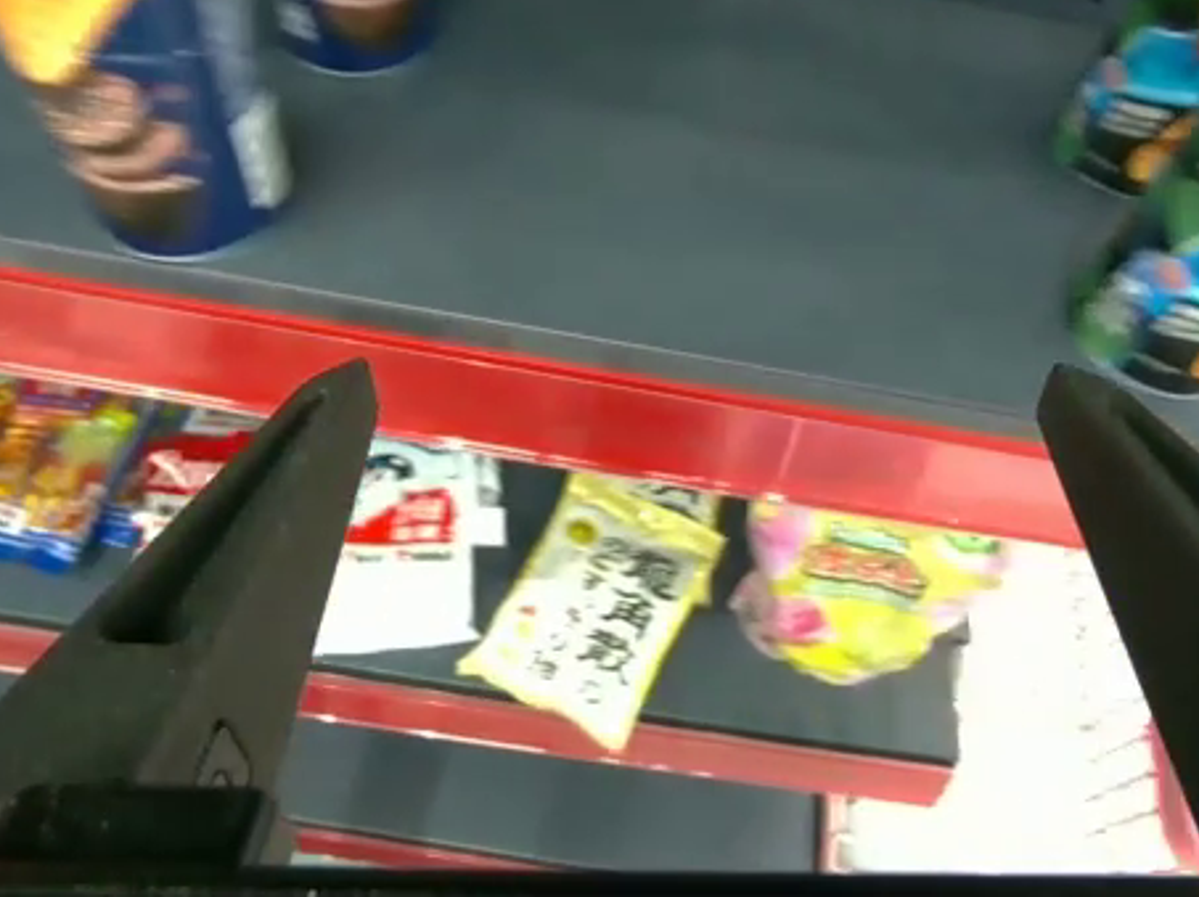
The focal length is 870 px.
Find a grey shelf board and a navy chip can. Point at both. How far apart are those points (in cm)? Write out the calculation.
Grey shelf board: at (702, 181), depth ≈ 35.9 cm
Navy chip can: at (120, 19), depth ≈ 23.0 cm
Difference in the image plane ≈ 16.4 cm
Depth difference = 35.9 - 23.0 = 12.9 cm
Distance = √(difference in the image plane² + depth difference²) = √(16.4² + 12.9²) = 20.9 cm
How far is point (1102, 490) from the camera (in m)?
0.106
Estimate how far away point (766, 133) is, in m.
0.387
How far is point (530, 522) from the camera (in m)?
0.714
